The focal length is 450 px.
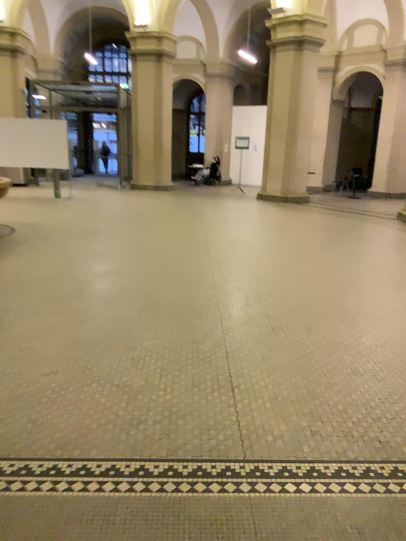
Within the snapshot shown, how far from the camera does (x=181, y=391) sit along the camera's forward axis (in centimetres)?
258

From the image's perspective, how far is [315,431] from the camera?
2.23m

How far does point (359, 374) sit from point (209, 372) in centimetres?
95

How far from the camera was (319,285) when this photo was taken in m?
4.62

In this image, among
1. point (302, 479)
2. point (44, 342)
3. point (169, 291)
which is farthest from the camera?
point (169, 291)

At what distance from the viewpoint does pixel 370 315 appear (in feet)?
12.8

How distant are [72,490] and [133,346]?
1.36 m

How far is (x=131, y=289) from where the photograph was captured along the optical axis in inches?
170

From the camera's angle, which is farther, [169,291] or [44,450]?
[169,291]

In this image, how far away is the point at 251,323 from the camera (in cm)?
361

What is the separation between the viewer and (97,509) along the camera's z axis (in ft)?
5.64

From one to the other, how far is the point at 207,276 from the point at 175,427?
2.63 meters

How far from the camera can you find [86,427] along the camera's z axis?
2.20 meters

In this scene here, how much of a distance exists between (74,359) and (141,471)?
46.4 inches

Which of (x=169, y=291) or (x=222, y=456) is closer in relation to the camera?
(x=222, y=456)

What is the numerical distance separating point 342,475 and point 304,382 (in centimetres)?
81

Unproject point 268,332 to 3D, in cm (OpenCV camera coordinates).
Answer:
(51, 52, 346)

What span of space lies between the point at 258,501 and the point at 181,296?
2.52 meters

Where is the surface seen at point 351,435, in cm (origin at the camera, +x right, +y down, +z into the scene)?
(73, 83, 220)

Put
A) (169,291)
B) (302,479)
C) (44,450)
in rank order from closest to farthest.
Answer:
(302,479)
(44,450)
(169,291)

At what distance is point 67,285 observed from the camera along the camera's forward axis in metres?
4.38

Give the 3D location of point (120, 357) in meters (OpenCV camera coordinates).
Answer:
(-0.54, 0.61, 2.96)
